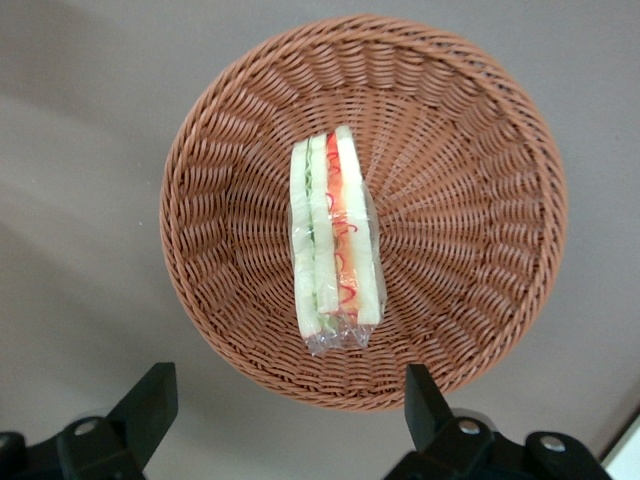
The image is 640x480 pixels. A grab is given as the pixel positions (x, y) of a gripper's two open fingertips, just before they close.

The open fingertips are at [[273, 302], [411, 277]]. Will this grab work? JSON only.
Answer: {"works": true}

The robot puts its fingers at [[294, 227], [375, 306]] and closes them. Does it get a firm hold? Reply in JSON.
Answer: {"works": false, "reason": "finger_hits_object"}

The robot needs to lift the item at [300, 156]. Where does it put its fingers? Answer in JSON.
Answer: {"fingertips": [[281, 279], [392, 254]]}

